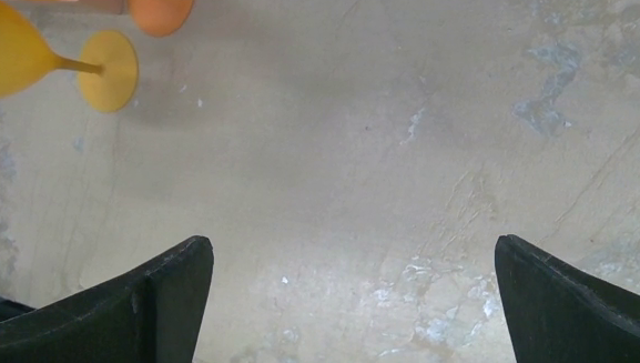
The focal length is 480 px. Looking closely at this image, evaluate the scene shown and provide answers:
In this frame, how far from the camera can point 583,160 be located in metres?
0.291

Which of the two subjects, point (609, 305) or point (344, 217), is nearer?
point (609, 305)

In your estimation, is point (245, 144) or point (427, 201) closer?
point (427, 201)

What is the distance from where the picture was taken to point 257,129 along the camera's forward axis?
1.297 feet

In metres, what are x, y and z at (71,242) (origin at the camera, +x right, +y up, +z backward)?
(-0.247, -0.061, -0.498)

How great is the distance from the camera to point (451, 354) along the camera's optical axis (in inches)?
13.13

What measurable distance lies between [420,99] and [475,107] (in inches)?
1.50

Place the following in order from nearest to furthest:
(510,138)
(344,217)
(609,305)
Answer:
1. (609,305)
2. (510,138)
3. (344,217)

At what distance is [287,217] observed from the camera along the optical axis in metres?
0.387

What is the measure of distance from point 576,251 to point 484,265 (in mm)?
59

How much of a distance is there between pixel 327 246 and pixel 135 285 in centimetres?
27.5

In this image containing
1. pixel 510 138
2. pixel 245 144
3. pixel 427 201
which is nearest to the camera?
pixel 510 138

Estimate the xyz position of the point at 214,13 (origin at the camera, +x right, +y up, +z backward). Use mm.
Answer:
(-86, 138, -407)

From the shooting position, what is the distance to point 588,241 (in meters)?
0.291

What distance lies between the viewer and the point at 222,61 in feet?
1.333

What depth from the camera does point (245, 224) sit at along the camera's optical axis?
0.405 metres

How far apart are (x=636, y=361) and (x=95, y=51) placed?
19.30 inches

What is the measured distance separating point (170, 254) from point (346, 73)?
0.850 feet

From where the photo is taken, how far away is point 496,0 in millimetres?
309

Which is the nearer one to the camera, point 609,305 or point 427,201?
point 609,305

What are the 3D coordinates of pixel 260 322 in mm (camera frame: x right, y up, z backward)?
(-49, -118, -404)

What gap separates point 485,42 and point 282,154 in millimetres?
172

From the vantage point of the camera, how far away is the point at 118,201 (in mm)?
467
